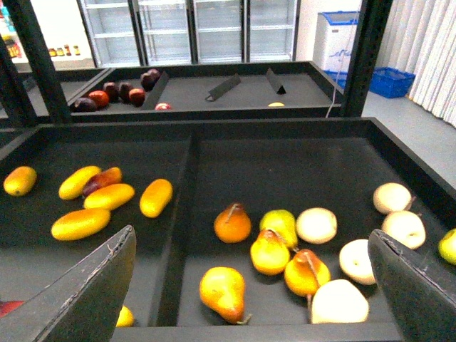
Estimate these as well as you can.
Work out how far the mango at (19,182) is from the camera's viewpoint.
Answer: 77.8 cm
Compared to 20 cm, is the mango at (19,182) wider?
Answer: no
